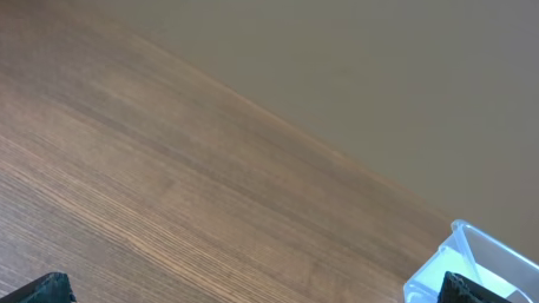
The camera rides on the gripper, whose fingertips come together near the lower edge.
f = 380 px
1. What lateral offset separates the container located at 517,272 from the gripper's fingertips, in millimeters? Answer in JSON. Positive means left.
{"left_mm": -274}
2. Along the tool's pointing axis, how far past the tip is the container located at 517,272, in millimeters? Answer in JSON.
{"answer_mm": 235}
